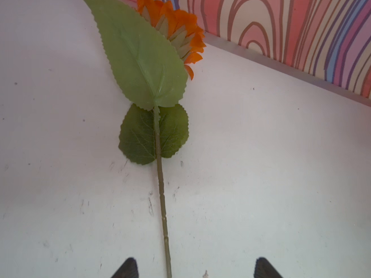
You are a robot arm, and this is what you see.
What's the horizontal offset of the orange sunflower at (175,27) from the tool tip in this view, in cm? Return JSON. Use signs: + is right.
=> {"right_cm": -1.6}
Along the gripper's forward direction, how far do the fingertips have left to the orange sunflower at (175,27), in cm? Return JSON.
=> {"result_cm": 14.3}
